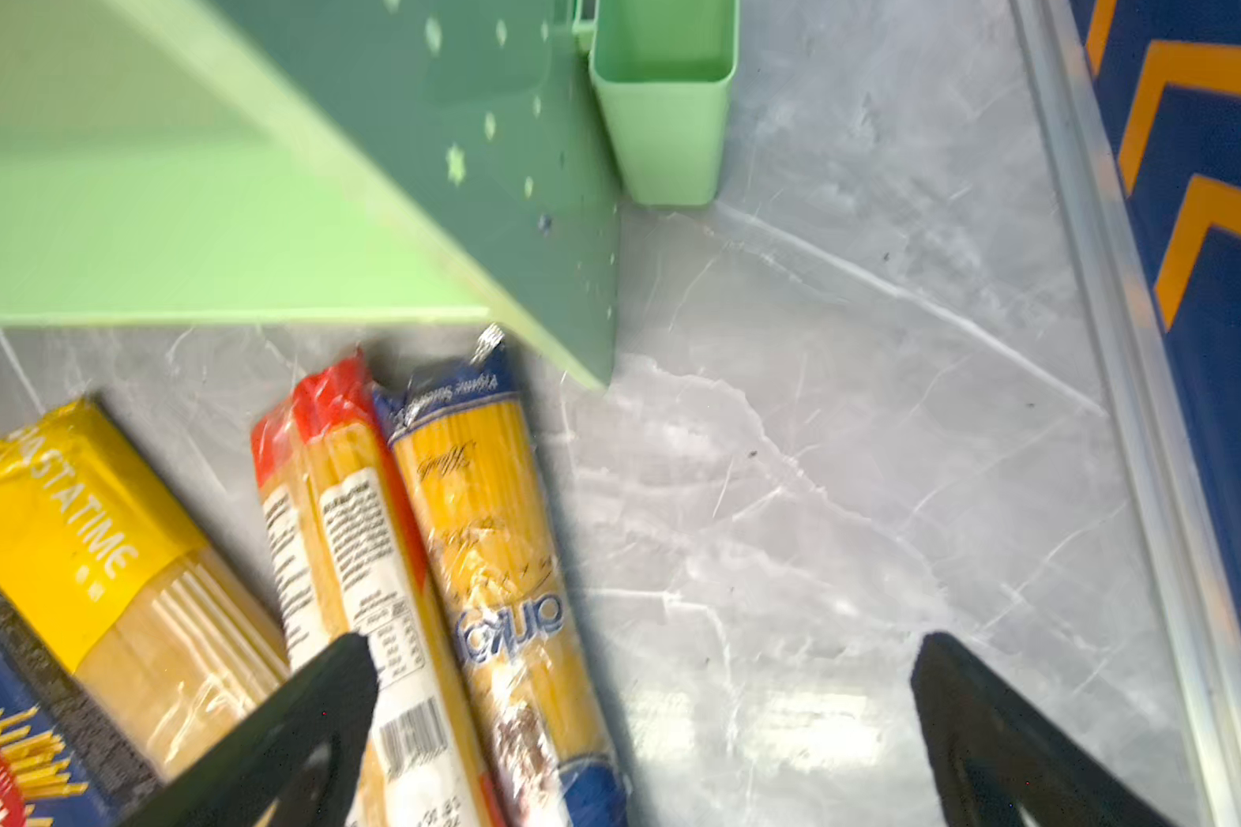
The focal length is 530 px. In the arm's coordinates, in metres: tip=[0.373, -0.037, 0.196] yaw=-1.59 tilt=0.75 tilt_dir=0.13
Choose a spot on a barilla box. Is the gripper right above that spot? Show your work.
Barilla box: at (29, 772)
Going straight down, the gripper lands at: (694, 565)
Error right in the picture ≈ -0.319 m
Error up in the picture ≈ -0.089 m
Picture right, in the arm's axes = (cos(yaw), sin(yaw)) = (cos(-1.59), sin(-1.59)) = (-0.019, -1.000)
Picture up, in the arm's axes = (-sin(yaw), cos(yaw)) = (1.000, -0.019)
Move = error right × picture right + error up × picture up = -0.319 × (-0.019, -1.000) + (-0.089) × (1.000, -0.019) = (-0.083, 0.321) m
New position = tip + move = (0.373, -0.037) + (-0.083, 0.321) = (0.290, 0.284) m
Distance to move = √((-0.083)² + 0.321²) = 0.332 m
Lined up (within 0.02 m)? 0.332 ≥ 0.02, so no
